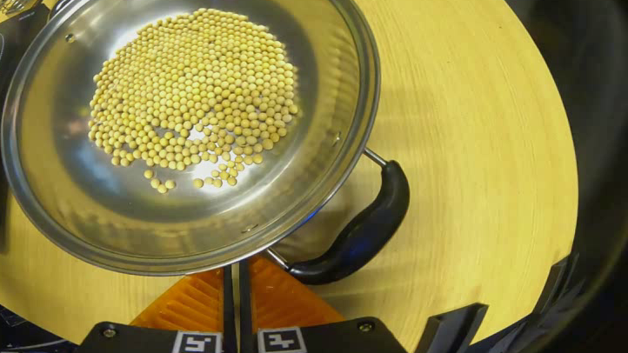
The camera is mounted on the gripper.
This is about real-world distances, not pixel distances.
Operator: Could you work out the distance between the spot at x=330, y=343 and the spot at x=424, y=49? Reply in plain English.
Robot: It's about 26.7 centimetres.
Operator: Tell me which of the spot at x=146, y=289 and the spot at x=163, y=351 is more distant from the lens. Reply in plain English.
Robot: The spot at x=146, y=289 is deeper.
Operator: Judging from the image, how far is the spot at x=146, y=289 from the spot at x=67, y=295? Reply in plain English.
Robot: I get 9.0 centimetres.
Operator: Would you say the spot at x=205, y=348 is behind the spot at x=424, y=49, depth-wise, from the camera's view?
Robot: No
